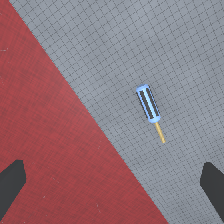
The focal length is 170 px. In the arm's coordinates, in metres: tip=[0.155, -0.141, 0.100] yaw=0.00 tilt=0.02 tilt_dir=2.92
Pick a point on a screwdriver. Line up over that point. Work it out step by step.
Screwdriver: pixel (149, 107)
Spot straight below the gripper: (115, 97)
Error right in the picture ≈ 0.051 m
Error up in the picture ≈ -0.008 m
Picture right, in the arm's axes = (cos(yaw), sin(yaw)) = (cos(0.00), sin(0.00)) = (1.000, 0.000)
Picture up, in the arm's axes = (-sin(yaw), cos(yaw)) = (0.000, 1.000)
Move = error right × picture right + error up × picture up = 0.051 × (1.000, 0.000) + (-0.008) × (0.000, 1.000) = (0.051, -0.008) m
Target = tip + move = (0.155, -0.141) + (0.051, -0.008) = (0.206, -0.149) m
Length of the move = √(0.051² + (-0.008)²) = 0.052 m
Lined up already (within 0.02 m)? 0.052 ≥ 0.02, so no
